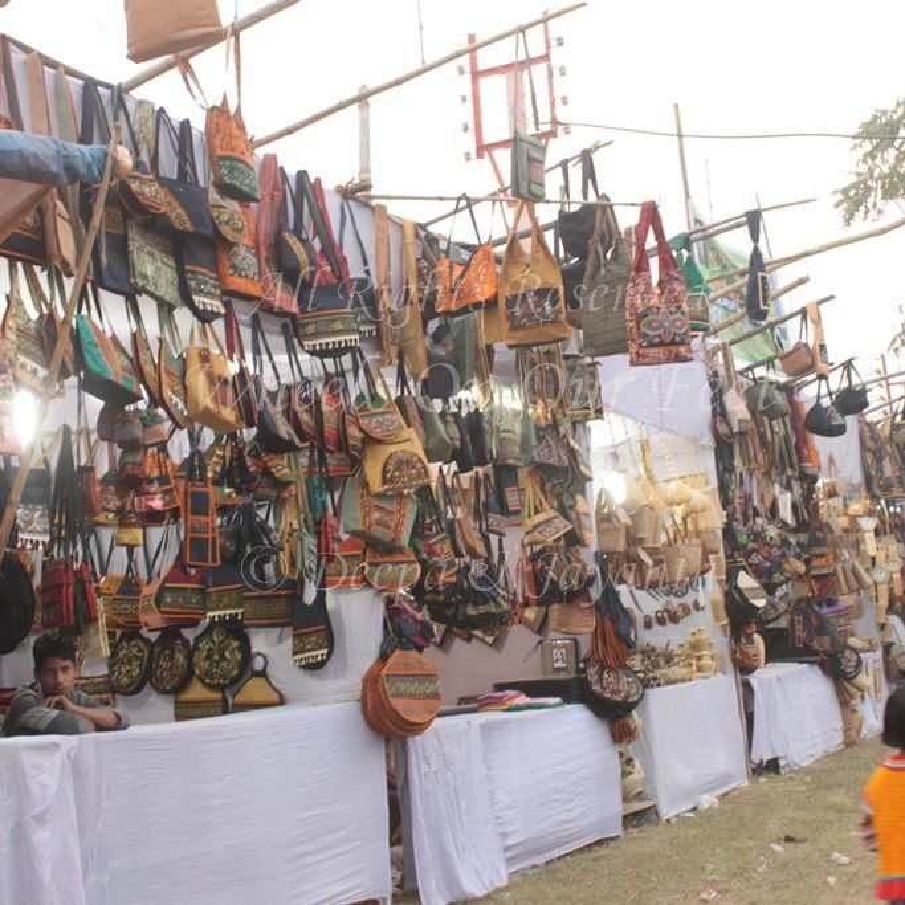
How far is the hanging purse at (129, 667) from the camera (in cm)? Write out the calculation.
Opposite edges: (133, 631), (124, 696)
Actual span ≈ 33.0 cm
Span in the image = √((133 − 124)² + (696 − 631)²) = 66 px
Focal length ≈ 1230 px
Distance = focal length × actual span ÷ span in the image = 1230 × 33.0 ÷ 66 = 615.0 cm
